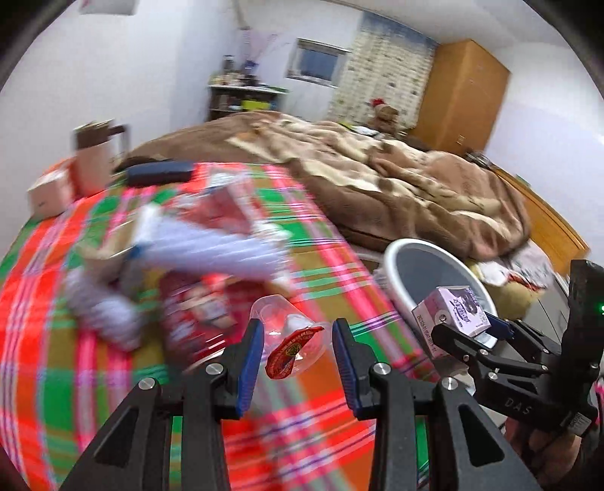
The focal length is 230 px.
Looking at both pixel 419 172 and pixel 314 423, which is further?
pixel 419 172

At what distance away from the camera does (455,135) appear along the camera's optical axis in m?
1.483

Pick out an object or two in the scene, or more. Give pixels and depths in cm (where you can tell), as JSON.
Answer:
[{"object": "torn red lid", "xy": [291, 340], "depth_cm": 11.5}, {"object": "carton", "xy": [453, 317], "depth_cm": 14.2}, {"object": "small cardboard box", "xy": [49, 193]}, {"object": "brown blanket", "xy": [396, 170], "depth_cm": 93.3}, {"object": "wooden wardrobe", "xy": [461, 94]}, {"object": "dark case", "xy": [159, 172], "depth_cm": 34.4}]

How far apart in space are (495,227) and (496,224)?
0.127 feet

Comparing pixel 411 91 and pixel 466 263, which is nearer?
pixel 466 263

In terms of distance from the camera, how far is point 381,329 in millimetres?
233

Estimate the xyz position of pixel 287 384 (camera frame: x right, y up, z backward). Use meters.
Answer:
(-0.009, -0.097, -0.170)

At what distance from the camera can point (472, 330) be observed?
0.141 m

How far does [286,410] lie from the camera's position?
15.3 cm

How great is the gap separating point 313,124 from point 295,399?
1.383 m

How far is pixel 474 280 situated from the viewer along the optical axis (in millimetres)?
357

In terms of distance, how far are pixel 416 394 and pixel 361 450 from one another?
4.82 inches

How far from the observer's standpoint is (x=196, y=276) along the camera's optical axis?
0.171 meters

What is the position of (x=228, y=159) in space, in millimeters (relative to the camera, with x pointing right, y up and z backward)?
(-180, 266, -526)

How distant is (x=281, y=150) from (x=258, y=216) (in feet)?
1.666

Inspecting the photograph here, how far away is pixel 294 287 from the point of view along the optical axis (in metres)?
0.251

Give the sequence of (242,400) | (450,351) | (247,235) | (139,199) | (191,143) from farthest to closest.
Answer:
(191,143)
(139,199)
(247,235)
(450,351)
(242,400)

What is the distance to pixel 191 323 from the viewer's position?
14.0 cm
